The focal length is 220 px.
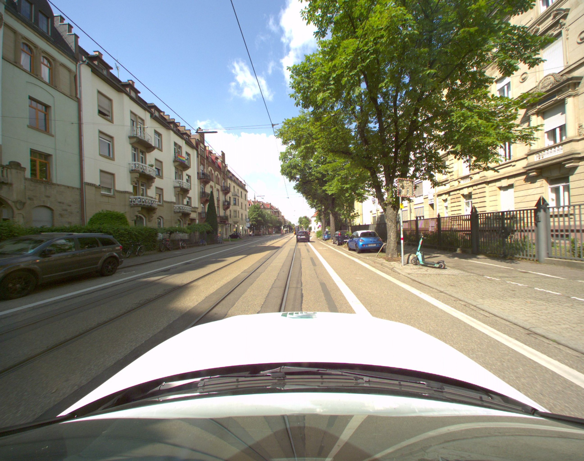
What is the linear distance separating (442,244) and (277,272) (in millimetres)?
10864

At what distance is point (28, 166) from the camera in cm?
1423

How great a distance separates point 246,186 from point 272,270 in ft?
230

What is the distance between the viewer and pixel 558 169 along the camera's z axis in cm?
1211

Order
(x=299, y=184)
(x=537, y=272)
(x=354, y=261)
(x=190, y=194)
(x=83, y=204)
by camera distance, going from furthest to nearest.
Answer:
(x=190, y=194)
(x=299, y=184)
(x=83, y=204)
(x=354, y=261)
(x=537, y=272)

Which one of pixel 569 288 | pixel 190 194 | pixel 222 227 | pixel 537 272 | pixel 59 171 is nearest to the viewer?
pixel 569 288

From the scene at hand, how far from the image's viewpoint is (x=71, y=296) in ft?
18.9

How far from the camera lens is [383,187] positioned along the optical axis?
10562 millimetres

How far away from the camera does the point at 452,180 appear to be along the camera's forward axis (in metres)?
20.3

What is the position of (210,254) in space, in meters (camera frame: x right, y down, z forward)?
(-6.12, 1.82, 15.64)

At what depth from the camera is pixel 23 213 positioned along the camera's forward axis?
12.3 m

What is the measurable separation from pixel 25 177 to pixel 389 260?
20084mm

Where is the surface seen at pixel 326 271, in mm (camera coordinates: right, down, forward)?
(1122, 1516, 8016)

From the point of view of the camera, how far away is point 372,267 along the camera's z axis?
877 centimetres

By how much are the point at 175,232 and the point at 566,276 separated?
2917 cm

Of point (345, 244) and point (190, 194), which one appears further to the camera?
point (190, 194)

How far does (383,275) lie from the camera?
734 centimetres

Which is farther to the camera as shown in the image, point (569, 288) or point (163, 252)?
point (163, 252)

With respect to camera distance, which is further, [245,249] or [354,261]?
[245,249]

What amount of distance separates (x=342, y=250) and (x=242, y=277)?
10.9 metres

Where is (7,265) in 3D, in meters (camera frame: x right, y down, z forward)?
(-7.50, 0.92, 5.67)

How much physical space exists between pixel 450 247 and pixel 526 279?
700 cm

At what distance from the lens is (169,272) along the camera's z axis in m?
8.78
